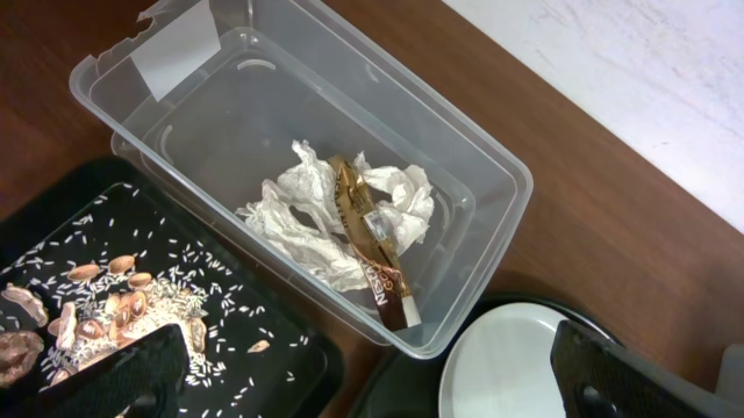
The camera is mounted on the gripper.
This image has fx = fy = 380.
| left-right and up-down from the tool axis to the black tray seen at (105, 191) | 9.2 in to the left; 2.2 in down. |
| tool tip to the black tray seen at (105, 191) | 13.1 in. |
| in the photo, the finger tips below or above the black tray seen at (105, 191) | Below. |
